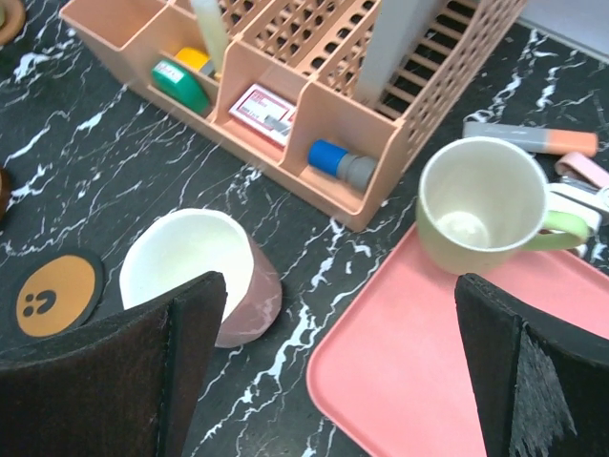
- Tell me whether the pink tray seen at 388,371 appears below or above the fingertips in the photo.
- In the photo, the pink tray seen at 388,371 is below the fingertips.
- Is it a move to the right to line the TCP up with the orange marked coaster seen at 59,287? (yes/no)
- no
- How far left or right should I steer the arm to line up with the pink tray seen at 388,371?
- It comes to 0.031 meters right.
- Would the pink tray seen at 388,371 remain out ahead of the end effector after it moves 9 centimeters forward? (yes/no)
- no
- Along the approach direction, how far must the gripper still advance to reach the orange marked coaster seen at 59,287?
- 0.120 meters ahead.
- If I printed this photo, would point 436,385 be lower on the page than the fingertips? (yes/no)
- Yes.
